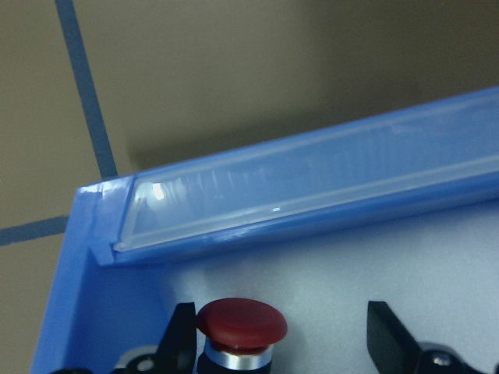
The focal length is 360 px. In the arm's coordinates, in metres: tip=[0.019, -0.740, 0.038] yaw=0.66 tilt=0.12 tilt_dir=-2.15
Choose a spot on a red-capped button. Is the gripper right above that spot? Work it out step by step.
Red-capped button: at (242, 325)
Going straight down, the gripper lands at: (279, 317)
Gap right in the image: about -0.013 m
Gap up in the image: about 0.008 m, ignoring height (the point only appears below the landing spot because of the viewpoint)
Image right, in the arm's axes = (cos(yaw), sin(yaw)) = (cos(0.66), sin(0.66)) = (0.790, 0.613)
Image up, in the arm's axes = (-sin(yaw), cos(yaw)) = (-0.613, 0.790)
Move = gap right * image right + gap up * image up = -0.013 * (0.790, 0.613) + 0.008 * (-0.613, 0.790) = (-0.015, -0.002) m
New position = tip + move = (0.019, -0.740) + (-0.015, -0.002) = (0.004, -0.742) m
Length of the move = sqrt((-0.015)^2 + (-0.002)^2) = 0.015 m
Lined up (within 0.02 m)? 0.015 < 0.02, so yes
